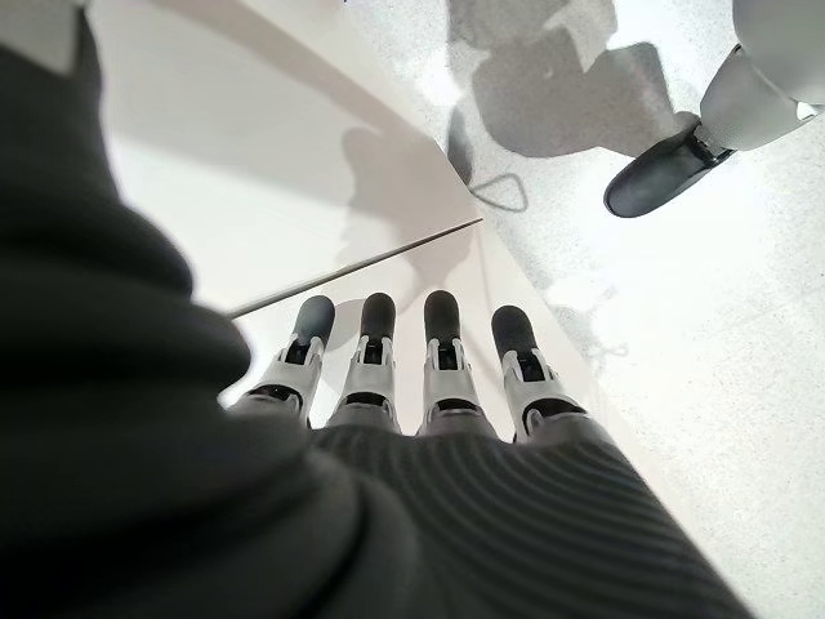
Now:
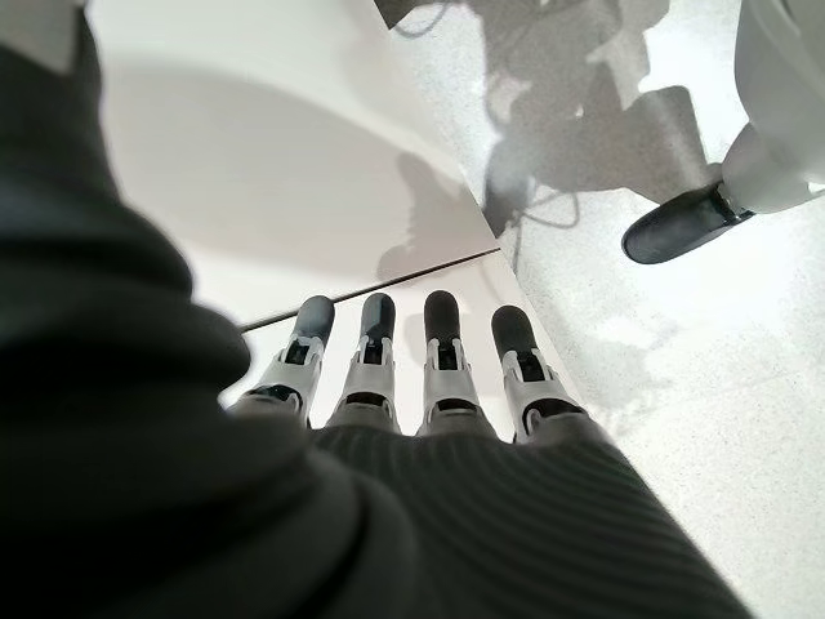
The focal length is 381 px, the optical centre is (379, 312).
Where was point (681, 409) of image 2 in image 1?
[675, 356]
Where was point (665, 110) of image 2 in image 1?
[633, 62]
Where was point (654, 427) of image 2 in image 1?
[651, 377]
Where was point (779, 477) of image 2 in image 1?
[775, 410]
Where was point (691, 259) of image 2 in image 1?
[672, 208]
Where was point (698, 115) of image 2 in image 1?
[665, 62]
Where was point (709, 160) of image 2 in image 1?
[677, 108]
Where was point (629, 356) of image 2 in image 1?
[621, 311]
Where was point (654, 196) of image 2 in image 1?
[629, 150]
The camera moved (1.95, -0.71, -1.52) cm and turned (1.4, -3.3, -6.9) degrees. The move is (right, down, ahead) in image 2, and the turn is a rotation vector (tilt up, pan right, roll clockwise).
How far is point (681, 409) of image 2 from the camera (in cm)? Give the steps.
Same point in image 1: (675, 356)
Lens distortion: small
Corrected for the turn = (675, 356) rotated by (-1.4, 3.3, 6.9) degrees = (705, 406)
Disparity in x = 705 - 681 = 24 px
Pixels from centre = 705 - 379 = 326 px
Depth = (focal length × move right - pixels from centre × move ahead) / disparity = (381 × 1.95 - 326 × (-1.52)) / 24 = (742.95 - (-495.52)) / 24 = 1238.47 / 24 = 51.6 cm
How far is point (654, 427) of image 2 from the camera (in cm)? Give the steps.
Same point in image 1: (651, 377)
Lens distortion: small
Corrected for the turn = (651, 377) rotated by (-1.4, 3.3, 6.9) degrees = (676, 425)
Disparity in x = 676 - 654 = 22 px
Pixels from centre = 676 - 379 = 297 px
Depth = (focal length × move right - pixels from centre × move ahead) / disparity = (381 × 1.95 - 297 × (-1.52)) / 22 = (742.95 - (-451.44)) / 22 = 1194.39 / 22 = 54.3 cm
